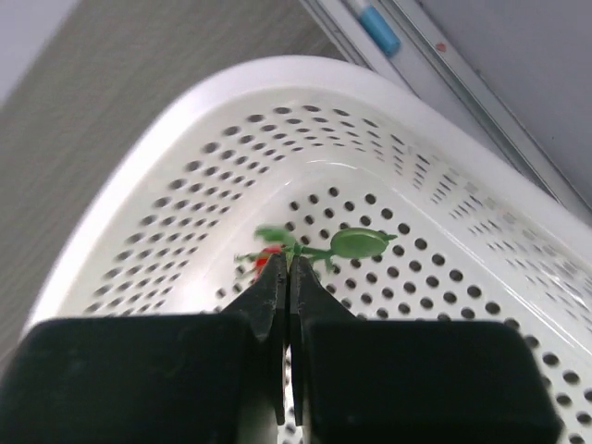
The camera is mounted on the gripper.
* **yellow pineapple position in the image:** can't see any yellow pineapple
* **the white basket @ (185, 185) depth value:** 16.8 centimeters
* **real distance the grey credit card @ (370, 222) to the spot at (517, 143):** not visible
